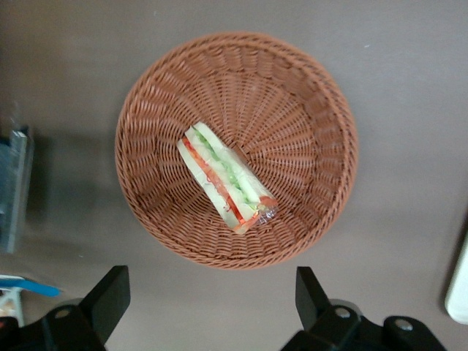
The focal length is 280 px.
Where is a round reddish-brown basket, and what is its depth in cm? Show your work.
Location: (307, 110)
Edges: (115, 151), (357, 151)
Apparent span = 357 − 115 = 242 px
Physical span ≈ 29.1 cm
Distance = focal length × physical span / apparent span = 280 × 29.1 / 242 = 33.7 cm
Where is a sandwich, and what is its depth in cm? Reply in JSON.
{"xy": [227, 178], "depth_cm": 30.6}
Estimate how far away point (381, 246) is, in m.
0.425
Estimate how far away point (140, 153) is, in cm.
36.9
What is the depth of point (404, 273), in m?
0.436
